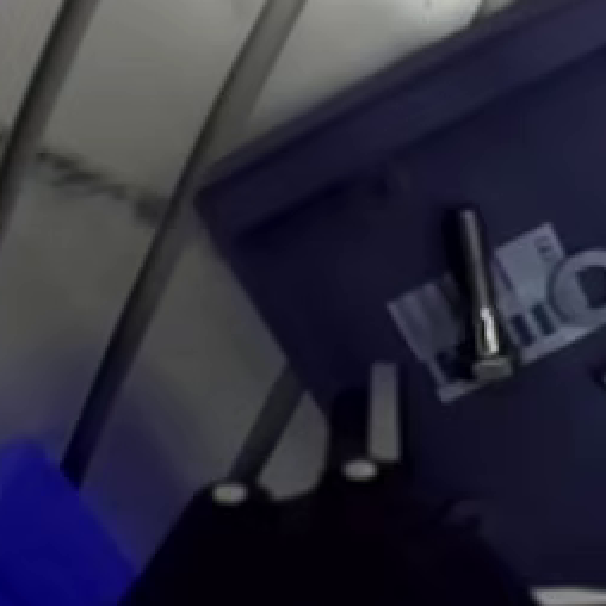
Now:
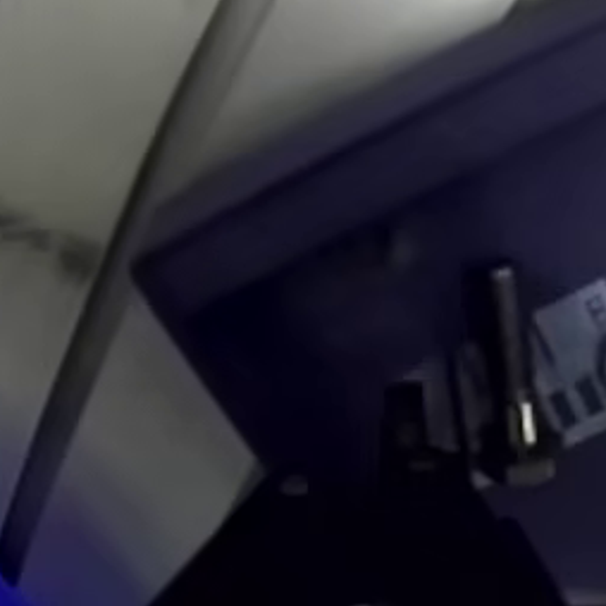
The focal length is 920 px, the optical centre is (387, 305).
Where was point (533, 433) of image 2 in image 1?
[495, 343]
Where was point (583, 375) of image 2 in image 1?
[537, 302]
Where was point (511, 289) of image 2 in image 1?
[474, 227]
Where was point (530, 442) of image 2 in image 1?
[493, 350]
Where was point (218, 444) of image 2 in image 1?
[251, 360]
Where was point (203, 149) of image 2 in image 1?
[246, 124]
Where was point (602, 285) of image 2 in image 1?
[547, 228]
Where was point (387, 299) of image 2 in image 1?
[382, 237]
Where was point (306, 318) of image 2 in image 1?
[321, 251]
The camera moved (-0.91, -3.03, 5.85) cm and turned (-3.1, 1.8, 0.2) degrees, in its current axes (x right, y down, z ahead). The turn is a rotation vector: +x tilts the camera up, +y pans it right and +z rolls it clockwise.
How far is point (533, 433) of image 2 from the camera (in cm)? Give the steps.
Same point in image 1: (495, 343)
Lens distortion: small
Without the rotation = (495, 343) rotated by (3.1, -1.8, -0.2) degrees = (466, 293)
Shift in y = 293 - 433 = -140 px
Pixels from centre = 293 - 305 = -12 px
Depth = (focal length * move down - pixels from centre * move ahead) / shift = (920 * (-3.03) - (-12) * 5.85) / (-140) = (-2787.6 - (-70.2)) / (-140) = -2717.4 / (-140) = 19.4 cm
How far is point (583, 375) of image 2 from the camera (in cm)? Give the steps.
Same point in image 1: (537, 302)
Lens distortion: small
Without the rotation = (537, 302) rotated by (3.1, -1.8, -0.2) degrees = (508, 252)
Shift in y = 252 - 375 = -123 px
Pixels from centre = 252 - 305 = -53 px
Depth = (focal length * move down - pixels from centre * move ahead) / shift = (920 * (-3.03) - (-53) * 5.85) / (-123) = (-2787.6 - (-310.05)) / (-123) = -2477.55 / (-123) = 20.1 cm
